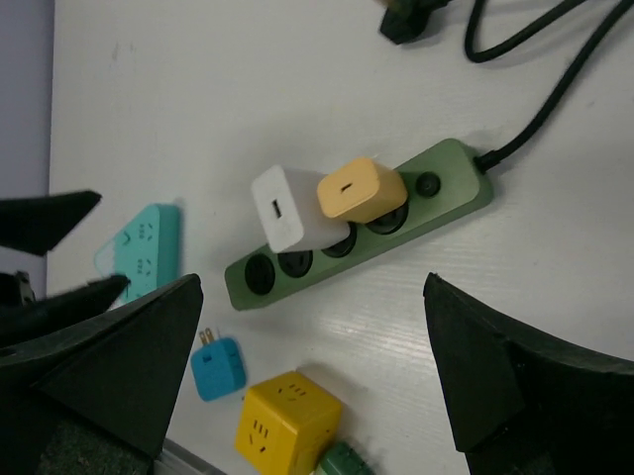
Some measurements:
- If the white adapter tows the black plug at pixel x=406, y=19 behind it, which way is the pair heading in the image, left or right?
- left
- If a tool sweeps the black plug at pixel x=406, y=19 leftward in the camera image, does the black plug at pixel x=406, y=19 get closer to the blue plug at pixel x=216, y=363?
- yes
- Were this image turned on its side clockwise, would the white adapter be shown below or above the teal power strip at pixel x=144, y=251?
- below
- If the white adapter and the blue plug at pixel x=216, y=363 were lined up directly in front of the lens without changing how far each is from it, which would be at least partly hidden, the blue plug at pixel x=216, y=363 or the white adapter?
- the blue plug
- Swiping the teal power strip toward the gripper: right or left, from the camera's view?
- right
- To focus on the blue plug at pixel x=216, y=363 instead of the white adapter, should a photographer set the lens farther or nearer?
- farther
